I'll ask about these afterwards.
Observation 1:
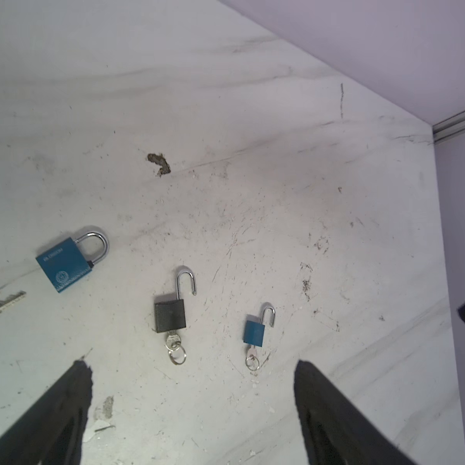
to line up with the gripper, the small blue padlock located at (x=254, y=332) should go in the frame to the left.
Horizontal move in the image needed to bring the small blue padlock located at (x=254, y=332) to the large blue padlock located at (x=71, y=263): left.
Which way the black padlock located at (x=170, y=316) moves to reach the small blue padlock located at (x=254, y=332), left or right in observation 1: right.
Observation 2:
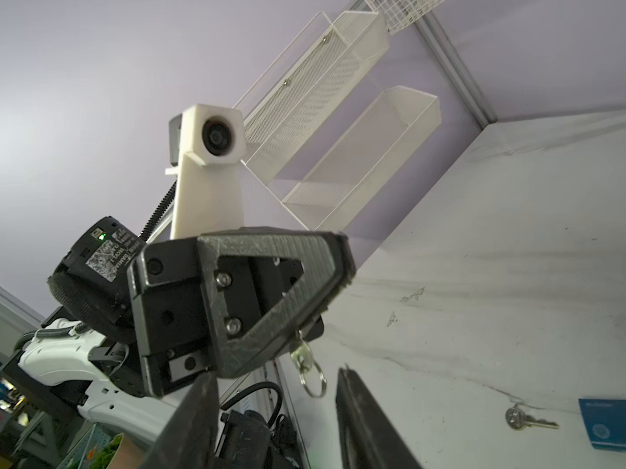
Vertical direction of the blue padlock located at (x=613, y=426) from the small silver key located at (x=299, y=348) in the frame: down
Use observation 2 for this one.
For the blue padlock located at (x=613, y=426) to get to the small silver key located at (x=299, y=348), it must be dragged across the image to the left.
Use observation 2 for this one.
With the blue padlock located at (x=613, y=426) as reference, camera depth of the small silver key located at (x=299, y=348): closer.
